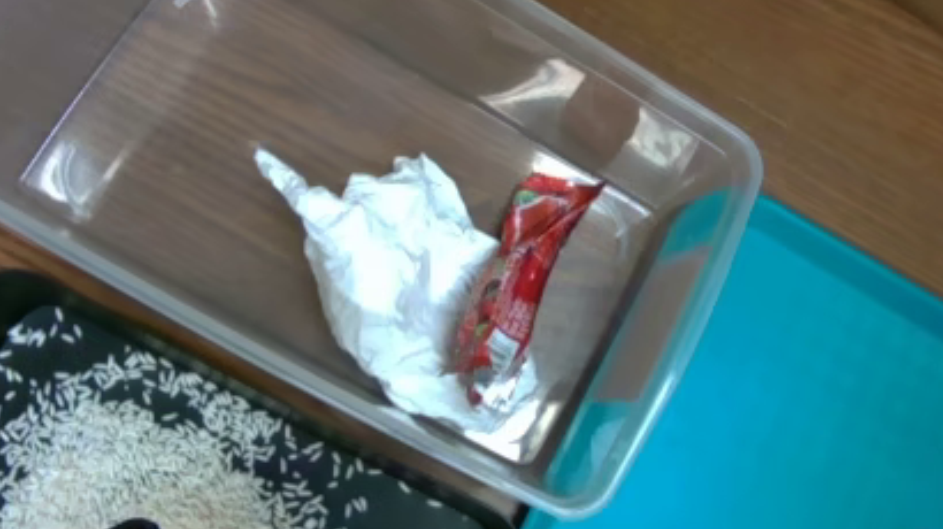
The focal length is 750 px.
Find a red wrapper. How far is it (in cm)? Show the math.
Pixel: (553, 201)
Edges: (483, 270), (542, 296)
Span in pixels = sqrt((542 - 483)**2 + (296 - 270)**2) = 64 px
Physical span ~ 3.1 cm
Distance = focal length * physical span / span in pixels = 750 * 3.1 / 64 = 36.3 cm
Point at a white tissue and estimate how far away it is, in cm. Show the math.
Pixel: (399, 251)
Edges: (329, 326), (491, 254)
Span in pixels = sqrt((491 - 329)**2 + (326 - 254)**2) = 177 px
Physical span ~ 8.5 cm
Distance = focal length * physical span / span in pixels = 750 * 8.5 / 177 = 36.0 cm
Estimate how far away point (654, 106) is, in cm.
33.2
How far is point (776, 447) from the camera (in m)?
0.41
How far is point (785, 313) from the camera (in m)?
0.43
